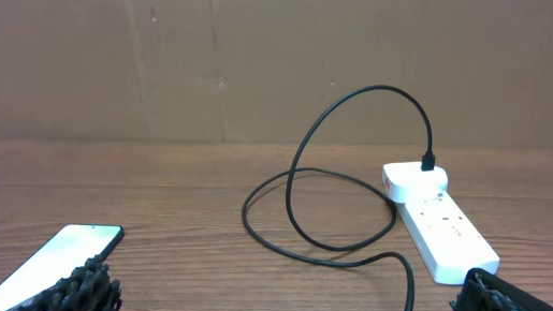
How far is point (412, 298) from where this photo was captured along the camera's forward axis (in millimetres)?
291

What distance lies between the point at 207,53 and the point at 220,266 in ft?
1.218

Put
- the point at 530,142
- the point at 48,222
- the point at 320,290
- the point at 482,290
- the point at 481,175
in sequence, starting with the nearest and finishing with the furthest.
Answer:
the point at 482,290 → the point at 320,290 → the point at 48,222 → the point at 481,175 → the point at 530,142

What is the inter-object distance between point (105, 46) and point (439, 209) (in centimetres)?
58.1

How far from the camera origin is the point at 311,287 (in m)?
0.328

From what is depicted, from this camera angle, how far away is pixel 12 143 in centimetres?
69.2

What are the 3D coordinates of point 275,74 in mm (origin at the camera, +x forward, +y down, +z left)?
(591, -137, 1)

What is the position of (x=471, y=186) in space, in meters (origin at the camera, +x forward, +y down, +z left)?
(0.476, 0.043, -0.276)

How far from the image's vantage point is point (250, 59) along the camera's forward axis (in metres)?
0.586

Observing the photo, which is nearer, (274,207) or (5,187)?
(274,207)

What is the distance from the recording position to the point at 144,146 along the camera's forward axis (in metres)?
0.650

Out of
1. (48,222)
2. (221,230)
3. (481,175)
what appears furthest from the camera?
(481,175)

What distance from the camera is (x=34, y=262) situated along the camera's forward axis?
367mm

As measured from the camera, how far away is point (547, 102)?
1.805 ft

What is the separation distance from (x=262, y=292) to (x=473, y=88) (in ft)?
1.553

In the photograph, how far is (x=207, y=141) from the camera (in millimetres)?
661

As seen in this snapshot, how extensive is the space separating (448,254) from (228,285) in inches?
8.36

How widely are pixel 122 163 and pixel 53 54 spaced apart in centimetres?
23.8

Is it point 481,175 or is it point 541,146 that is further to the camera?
point 541,146

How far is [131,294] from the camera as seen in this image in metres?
0.333

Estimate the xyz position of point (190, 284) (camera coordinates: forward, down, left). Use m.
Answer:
(0.340, 0.125, 0.083)

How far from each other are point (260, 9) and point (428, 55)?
0.278 meters

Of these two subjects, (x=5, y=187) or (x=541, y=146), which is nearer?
(x=5, y=187)
